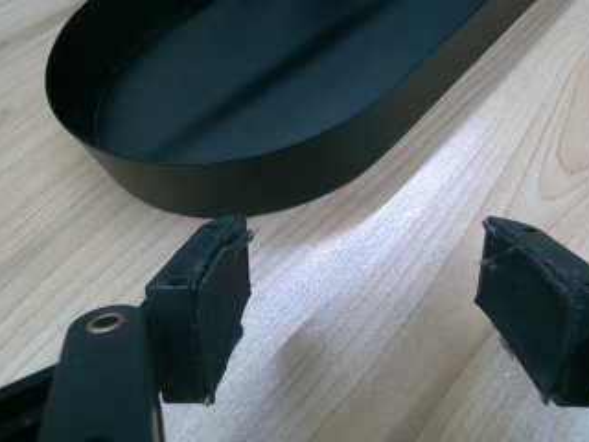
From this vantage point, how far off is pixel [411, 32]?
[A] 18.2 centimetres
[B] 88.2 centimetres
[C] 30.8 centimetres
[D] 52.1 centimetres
A
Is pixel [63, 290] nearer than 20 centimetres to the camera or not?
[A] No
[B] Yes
B
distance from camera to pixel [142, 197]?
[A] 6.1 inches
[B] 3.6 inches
A
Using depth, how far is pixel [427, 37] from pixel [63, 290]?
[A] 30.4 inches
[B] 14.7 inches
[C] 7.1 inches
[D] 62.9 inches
C
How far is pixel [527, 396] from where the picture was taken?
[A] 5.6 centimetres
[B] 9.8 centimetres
B
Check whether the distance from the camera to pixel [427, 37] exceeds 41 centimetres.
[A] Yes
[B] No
B
